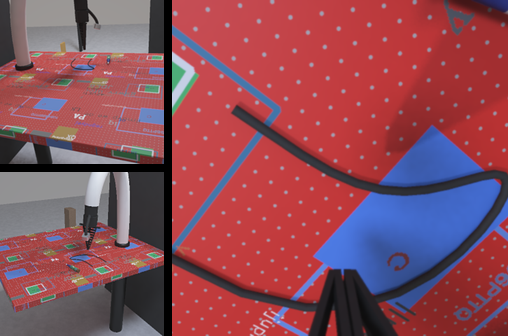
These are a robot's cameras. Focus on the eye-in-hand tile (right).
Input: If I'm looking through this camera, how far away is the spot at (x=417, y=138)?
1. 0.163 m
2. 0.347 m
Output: 1. 0.163 m
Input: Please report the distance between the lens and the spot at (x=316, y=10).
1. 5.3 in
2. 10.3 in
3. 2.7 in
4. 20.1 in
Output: 1. 5.3 in
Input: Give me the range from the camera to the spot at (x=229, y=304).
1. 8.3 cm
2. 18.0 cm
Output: 2. 18.0 cm
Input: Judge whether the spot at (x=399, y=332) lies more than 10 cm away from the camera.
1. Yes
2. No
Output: 1. Yes
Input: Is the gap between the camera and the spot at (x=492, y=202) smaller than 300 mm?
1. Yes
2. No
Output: 1. Yes
